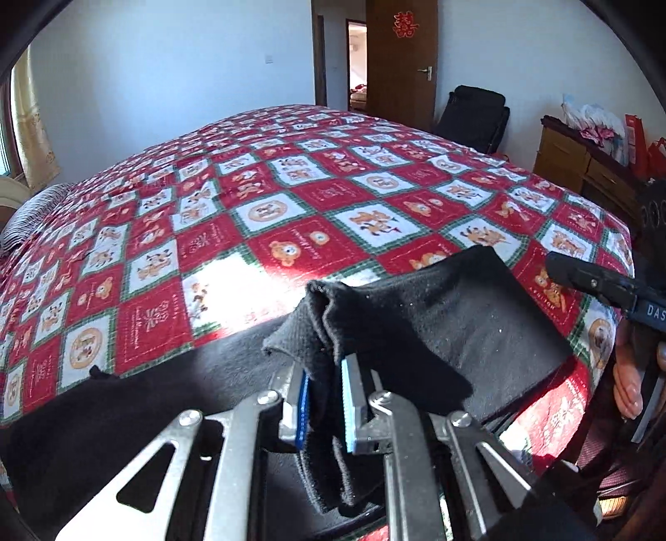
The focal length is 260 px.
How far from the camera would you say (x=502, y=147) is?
4.885 feet

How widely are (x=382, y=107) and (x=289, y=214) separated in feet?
9.409

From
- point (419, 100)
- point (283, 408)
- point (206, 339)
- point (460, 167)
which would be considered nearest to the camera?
point (283, 408)

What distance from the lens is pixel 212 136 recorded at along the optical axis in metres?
0.784

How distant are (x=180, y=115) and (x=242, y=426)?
2.365 metres

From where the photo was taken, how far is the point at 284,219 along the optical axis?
0.993 feet

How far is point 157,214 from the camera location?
37.3 centimetres

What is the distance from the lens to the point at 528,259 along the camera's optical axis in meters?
0.223

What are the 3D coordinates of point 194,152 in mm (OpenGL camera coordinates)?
(-388, 390, -614)

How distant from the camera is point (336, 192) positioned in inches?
13.83

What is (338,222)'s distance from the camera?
0.958ft

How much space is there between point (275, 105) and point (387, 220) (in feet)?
7.560

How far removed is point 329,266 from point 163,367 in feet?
0.551

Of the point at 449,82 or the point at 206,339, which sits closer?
the point at 206,339

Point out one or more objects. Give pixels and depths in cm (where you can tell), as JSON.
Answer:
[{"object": "black chair", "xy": [475, 116], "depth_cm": 149.0}, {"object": "brown door", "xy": [399, 62]}, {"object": "wooden dresser", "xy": [583, 158]}, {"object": "red checked bedspread", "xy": [291, 199], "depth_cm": 34.1}]

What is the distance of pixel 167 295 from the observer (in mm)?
227

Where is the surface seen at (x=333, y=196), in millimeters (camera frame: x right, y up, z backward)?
(11, 122, -342)

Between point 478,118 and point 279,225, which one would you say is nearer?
point 279,225
